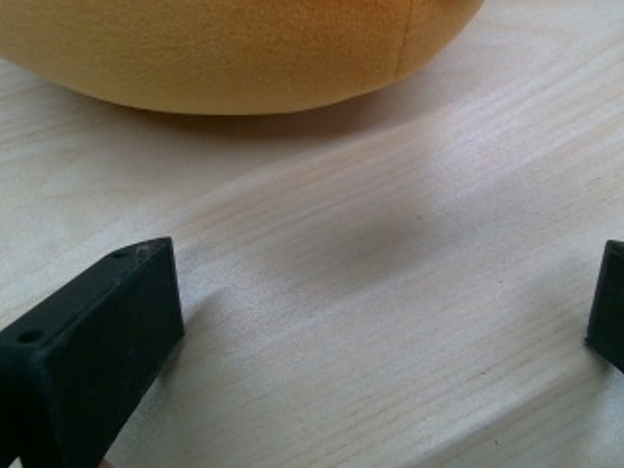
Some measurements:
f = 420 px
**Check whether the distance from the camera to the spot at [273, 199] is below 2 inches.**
Nope

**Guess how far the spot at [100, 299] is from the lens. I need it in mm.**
Roughly 66 millimetres

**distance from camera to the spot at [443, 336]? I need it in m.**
Roughly 0.096 metres

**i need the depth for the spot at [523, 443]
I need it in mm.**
Roughly 85 millimetres

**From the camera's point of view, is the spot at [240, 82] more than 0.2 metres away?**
Nope

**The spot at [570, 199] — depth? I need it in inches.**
Roughly 4.3 inches

